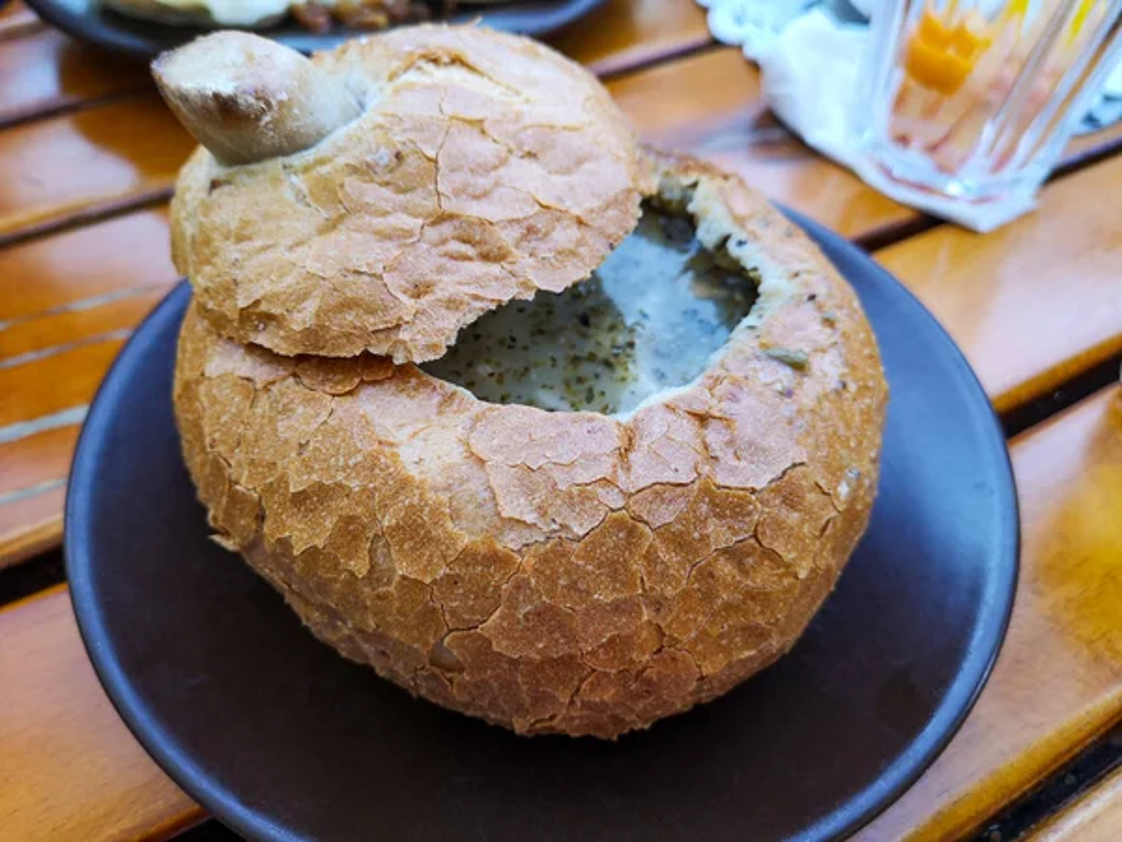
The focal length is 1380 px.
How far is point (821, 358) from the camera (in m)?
0.313
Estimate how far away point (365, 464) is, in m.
0.290
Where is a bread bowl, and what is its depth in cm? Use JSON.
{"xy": [509, 483], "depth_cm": 28.5}
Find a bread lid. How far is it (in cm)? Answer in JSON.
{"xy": [389, 184], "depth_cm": 29.7}
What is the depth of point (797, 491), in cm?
29.8
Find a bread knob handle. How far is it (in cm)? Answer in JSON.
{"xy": [251, 96], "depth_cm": 28.7}
